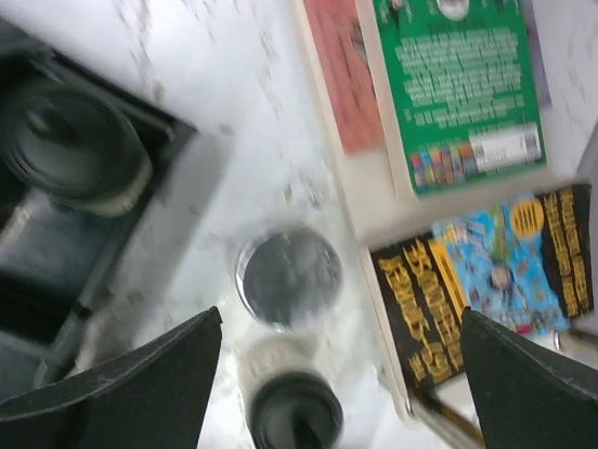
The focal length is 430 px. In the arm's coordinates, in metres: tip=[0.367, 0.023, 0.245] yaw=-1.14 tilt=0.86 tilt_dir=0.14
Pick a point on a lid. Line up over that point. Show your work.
Lid: pixel (295, 420)
Going straight down, the gripper lands at: (292, 293)
Offset right in the picture ≈ 0.009 m
Offset up in the picture ≈ -0.088 m
Picture right, in the arm's axes = (cos(yaw), sin(yaw)) = (cos(-1.14), sin(-1.14)) = (0.418, -0.909)
Picture up, in the arm's axes = (-sin(yaw), cos(yaw)) = (0.909, 0.418)
Move = offset right × picture right + offset up × picture up = 0.009 × (0.418, -0.909) + (-0.088) × (0.909, 0.418) = (-0.076, -0.045) m
Target = tip + move = (0.367, 0.023) + (-0.076, -0.045) = (0.291, -0.022) m
Length of the move = √((-0.076)² + (-0.045)²) = 0.088 m
Lined up already (within 0.02 m)? 0.088 ≥ 0.02, so no
